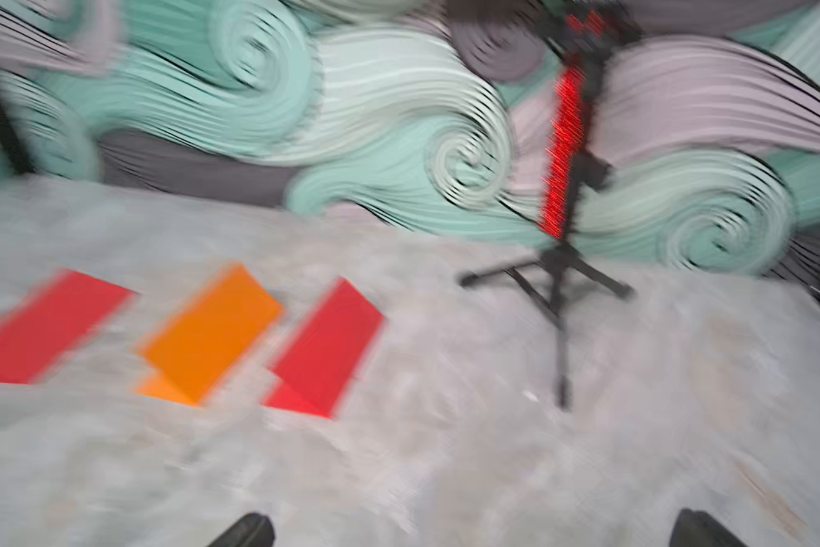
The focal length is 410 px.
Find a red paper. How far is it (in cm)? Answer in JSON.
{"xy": [316, 363], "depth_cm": 35.3}
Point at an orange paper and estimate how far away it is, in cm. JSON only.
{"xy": [207, 337], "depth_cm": 35.2}
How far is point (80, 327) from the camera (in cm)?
38.1
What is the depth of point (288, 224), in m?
0.565
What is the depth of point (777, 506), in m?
0.280
